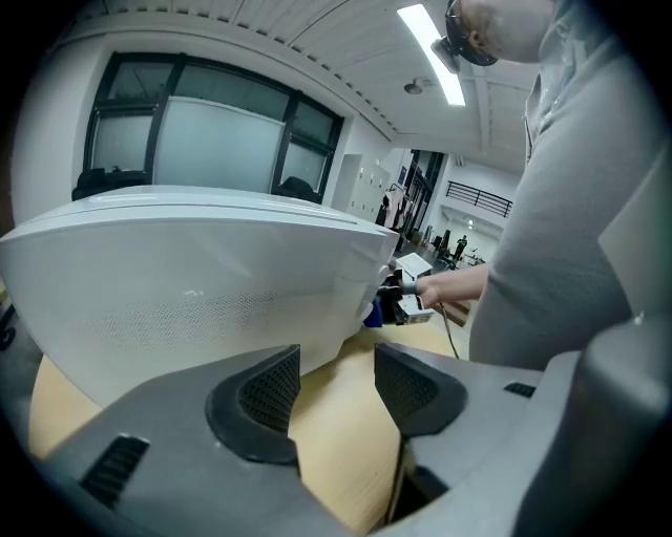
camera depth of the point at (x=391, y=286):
0.34 metres.
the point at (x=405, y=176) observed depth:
4.02 metres.
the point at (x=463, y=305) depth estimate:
2.38 metres.
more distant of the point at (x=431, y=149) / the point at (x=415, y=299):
The point at (x=431, y=149).
